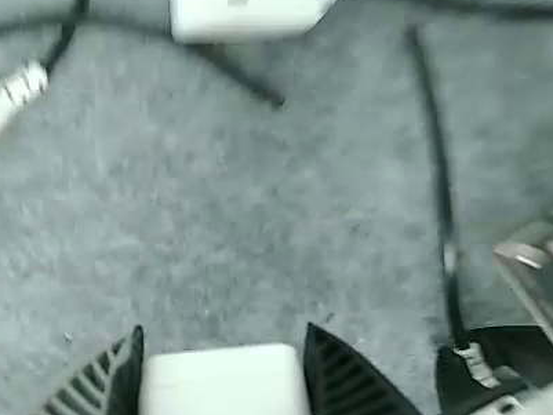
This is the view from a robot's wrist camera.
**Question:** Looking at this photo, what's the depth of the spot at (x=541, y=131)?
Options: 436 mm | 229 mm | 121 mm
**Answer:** 229 mm

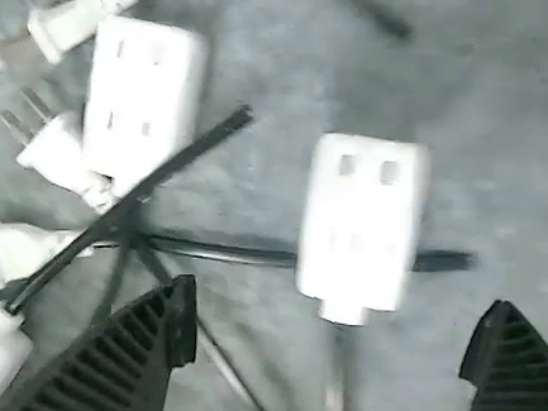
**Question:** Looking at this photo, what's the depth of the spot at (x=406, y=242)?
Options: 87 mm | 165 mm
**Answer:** 165 mm

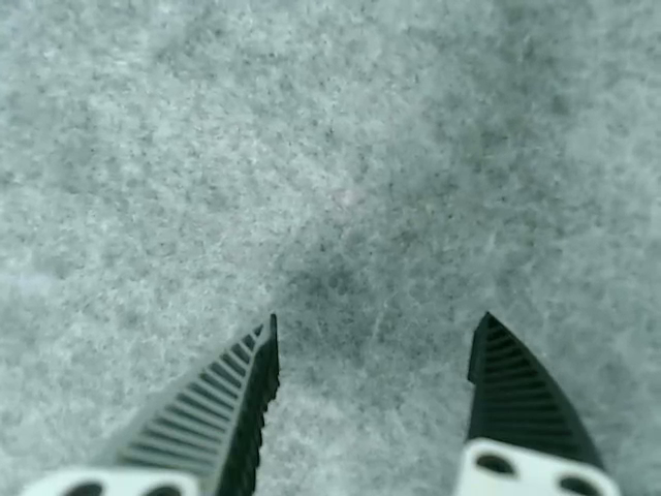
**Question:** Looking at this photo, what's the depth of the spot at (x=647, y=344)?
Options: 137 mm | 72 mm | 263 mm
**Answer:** 137 mm

